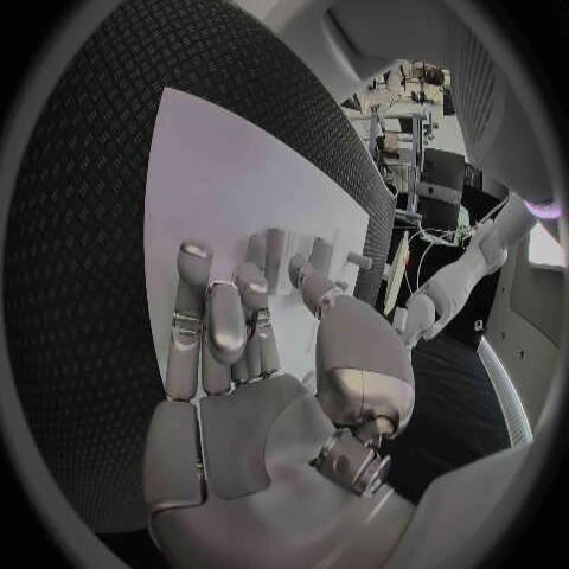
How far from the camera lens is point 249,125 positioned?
104 millimetres

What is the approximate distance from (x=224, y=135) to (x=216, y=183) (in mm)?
30

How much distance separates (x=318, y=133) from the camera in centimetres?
15.6

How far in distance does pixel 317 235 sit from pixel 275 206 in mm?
74

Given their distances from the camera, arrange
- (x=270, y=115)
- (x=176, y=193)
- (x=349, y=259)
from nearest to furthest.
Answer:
(x=176, y=193) < (x=270, y=115) < (x=349, y=259)

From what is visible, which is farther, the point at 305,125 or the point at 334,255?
the point at 334,255

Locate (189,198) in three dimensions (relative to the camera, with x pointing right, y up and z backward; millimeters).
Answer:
(-62, 47, -93)

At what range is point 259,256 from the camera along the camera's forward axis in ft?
0.479

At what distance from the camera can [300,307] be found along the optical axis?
216 millimetres

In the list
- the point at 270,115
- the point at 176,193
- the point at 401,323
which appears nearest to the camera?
the point at 176,193

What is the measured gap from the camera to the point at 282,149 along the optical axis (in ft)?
0.428

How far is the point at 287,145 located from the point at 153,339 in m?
0.181

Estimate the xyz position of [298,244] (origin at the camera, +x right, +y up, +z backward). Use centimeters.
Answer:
(2.0, 3.5, -17.4)

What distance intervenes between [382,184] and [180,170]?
1.535 ft

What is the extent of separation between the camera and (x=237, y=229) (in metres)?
0.125

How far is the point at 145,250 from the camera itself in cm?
8.3

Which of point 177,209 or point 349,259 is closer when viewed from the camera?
point 177,209

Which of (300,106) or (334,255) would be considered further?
(334,255)

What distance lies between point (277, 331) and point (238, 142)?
16.6 centimetres

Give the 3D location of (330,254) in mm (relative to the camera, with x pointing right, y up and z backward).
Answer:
(56, 26, -173)

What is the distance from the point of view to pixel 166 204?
84 millimetres

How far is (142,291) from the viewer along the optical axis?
0.288ft

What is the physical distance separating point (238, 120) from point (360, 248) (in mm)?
311
